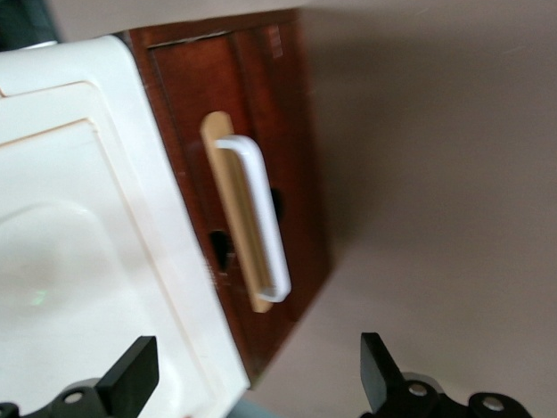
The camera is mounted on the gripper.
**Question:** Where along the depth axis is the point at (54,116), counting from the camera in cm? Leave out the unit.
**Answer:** 18.1

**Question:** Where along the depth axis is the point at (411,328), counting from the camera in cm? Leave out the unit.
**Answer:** 48.2

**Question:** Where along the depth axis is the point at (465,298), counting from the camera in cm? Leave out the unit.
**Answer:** 40.9

